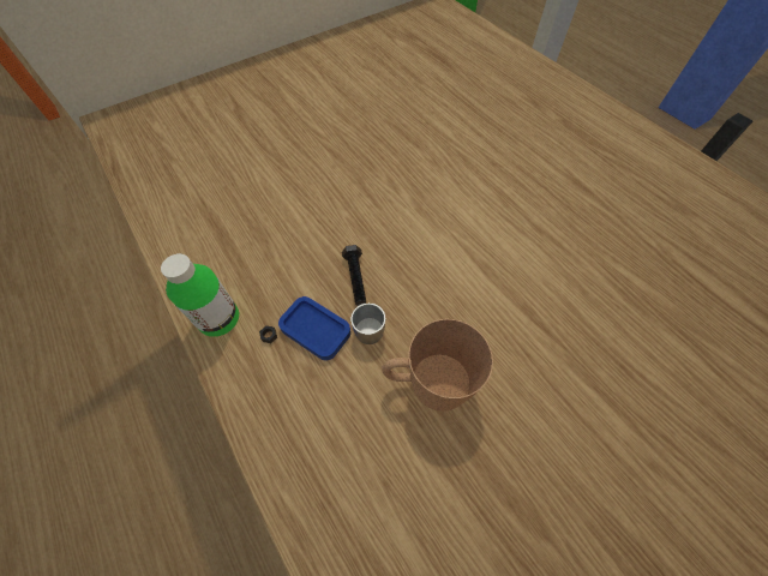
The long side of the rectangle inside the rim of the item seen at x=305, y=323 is 74mm.
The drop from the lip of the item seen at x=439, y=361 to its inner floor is 83mm.
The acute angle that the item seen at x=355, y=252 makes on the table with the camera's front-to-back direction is 10 degrees.
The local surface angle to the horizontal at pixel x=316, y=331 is 0 degrees.
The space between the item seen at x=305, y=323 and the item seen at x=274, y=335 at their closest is 6mm.
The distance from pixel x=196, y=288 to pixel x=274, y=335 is 113mm.
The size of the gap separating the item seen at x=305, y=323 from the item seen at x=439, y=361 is 73mm.
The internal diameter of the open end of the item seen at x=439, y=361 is 84mm.
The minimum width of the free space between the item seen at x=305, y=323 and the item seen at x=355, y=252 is 27mm.
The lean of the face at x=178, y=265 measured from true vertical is 90 degrees.
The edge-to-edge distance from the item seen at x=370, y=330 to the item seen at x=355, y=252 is 17mm.
